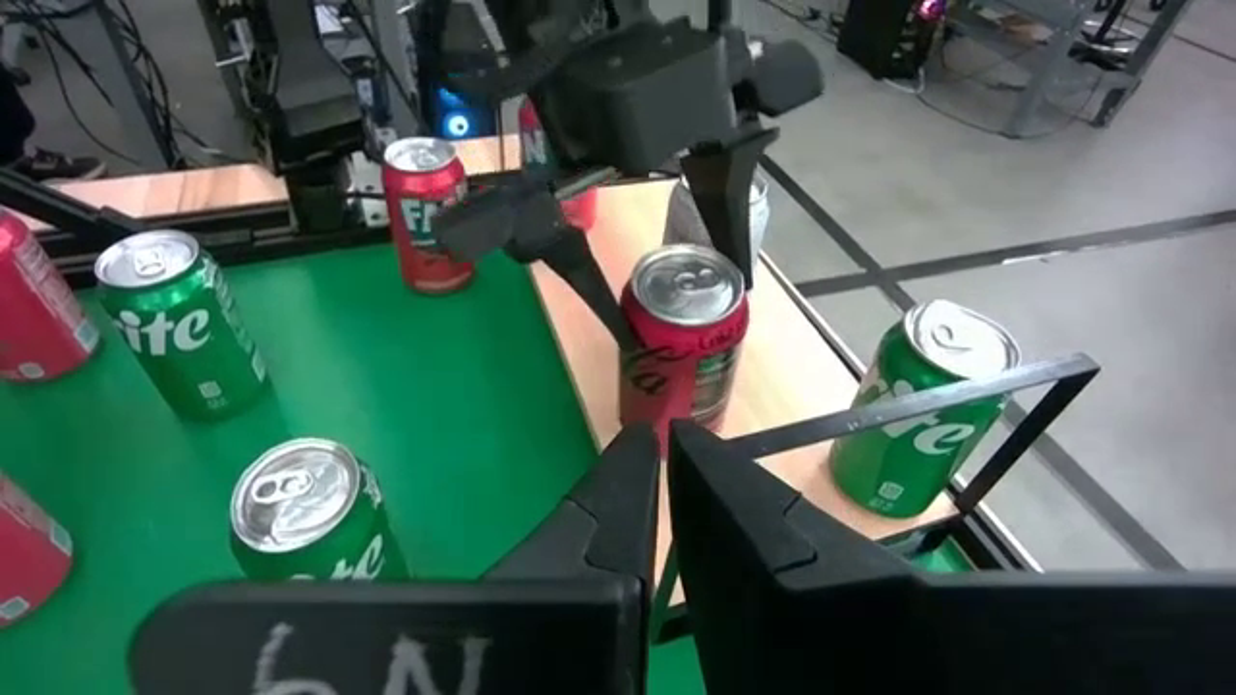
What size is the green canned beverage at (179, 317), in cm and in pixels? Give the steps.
Real size ≈ 12.9 cm
Opposite edges: (132, 236), (234, 411)
Size in the image = √((234 - 132)² + (411 - 236)²) = 203 px
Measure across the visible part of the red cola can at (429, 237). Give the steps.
Real size ≈ 12.7 cm
Opposite edges: (421, 137), (434, 292)
Size in the image = √((434 - 421)² + (292 - 137)²) = 156 px
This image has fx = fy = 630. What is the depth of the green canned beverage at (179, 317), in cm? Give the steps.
Depth = focal length · real size / size in the image = 630 · 12.9 / 203 = 40.0 cm
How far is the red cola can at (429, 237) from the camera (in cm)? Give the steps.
Depth = focal length · real size / size in the image = 630 · 12.7 / 156 = 51.3 cm
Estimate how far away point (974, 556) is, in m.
0.402
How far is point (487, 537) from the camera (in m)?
0.393
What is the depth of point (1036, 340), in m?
1.831
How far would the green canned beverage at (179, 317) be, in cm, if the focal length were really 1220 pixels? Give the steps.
Depth = focal length · real size / size in the image = 1220 · 12.9 / 203 = 77.5 cm
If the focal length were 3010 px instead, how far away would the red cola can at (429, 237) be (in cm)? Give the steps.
Depth = focal length · real size / size in the image = 3010 · 12.7 / 156 = 245.0 cm
